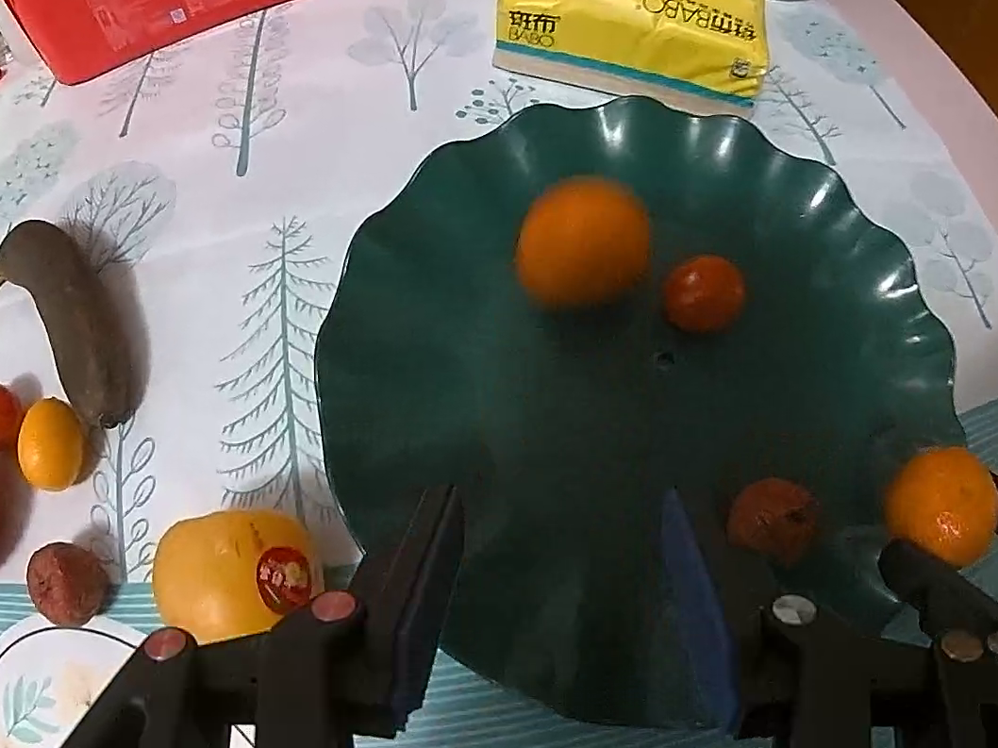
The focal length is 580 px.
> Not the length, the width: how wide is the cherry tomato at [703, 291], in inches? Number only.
1.2
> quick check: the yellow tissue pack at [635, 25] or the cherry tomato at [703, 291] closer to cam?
cherry tomato
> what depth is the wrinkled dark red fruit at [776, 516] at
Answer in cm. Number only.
16.3
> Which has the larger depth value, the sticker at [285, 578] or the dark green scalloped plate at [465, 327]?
dark green scalloped plate
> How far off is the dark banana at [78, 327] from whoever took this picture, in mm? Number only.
171
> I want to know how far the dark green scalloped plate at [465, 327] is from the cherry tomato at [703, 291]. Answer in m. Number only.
0.085
